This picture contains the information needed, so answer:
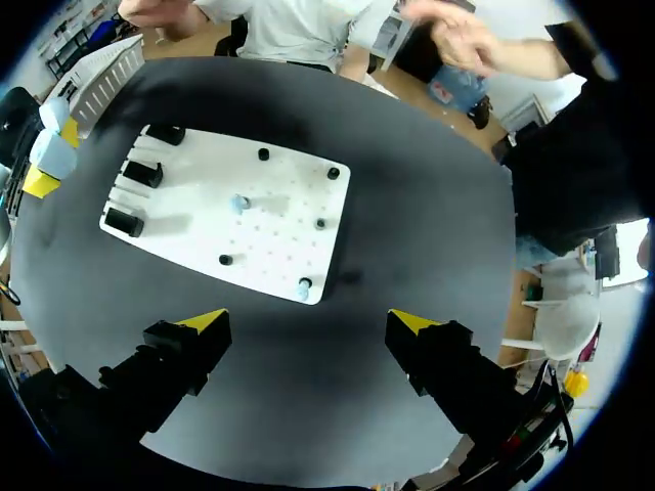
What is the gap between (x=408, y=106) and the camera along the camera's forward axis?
295 mm

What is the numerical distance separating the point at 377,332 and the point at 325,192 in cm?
16.7

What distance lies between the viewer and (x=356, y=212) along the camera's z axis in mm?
241

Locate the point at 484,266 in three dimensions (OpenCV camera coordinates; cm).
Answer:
(27.1, 4.4, 26.9)

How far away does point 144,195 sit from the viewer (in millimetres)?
194

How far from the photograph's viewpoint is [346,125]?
26.2 centimetres

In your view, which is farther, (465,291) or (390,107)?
(390,107)

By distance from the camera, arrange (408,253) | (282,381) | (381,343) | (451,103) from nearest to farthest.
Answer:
(282,381), (381,343), (408,253), (451,103)

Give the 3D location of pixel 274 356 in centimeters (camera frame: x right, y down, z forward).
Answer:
(-4.3, 12.2, 19.9)

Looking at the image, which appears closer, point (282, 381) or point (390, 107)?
point (282, 381)

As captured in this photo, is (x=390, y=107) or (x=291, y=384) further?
(x=390, y=107)

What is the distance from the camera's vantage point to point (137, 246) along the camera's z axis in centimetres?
18.5

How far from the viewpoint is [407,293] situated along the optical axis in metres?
0.24

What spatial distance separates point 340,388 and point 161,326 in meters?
0.21

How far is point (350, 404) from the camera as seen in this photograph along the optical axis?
0.660 ft

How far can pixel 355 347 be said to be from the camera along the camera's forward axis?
0.705ft

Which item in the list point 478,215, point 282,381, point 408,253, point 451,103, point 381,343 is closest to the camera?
point 282,381

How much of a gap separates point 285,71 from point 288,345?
0.38m

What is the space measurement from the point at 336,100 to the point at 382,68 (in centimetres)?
166.6

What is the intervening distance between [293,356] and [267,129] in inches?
10.44

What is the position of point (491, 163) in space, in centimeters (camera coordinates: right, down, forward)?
(36.6, -15.8, 32.0)

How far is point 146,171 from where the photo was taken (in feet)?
0.59

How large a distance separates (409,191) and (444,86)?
5.524 feet
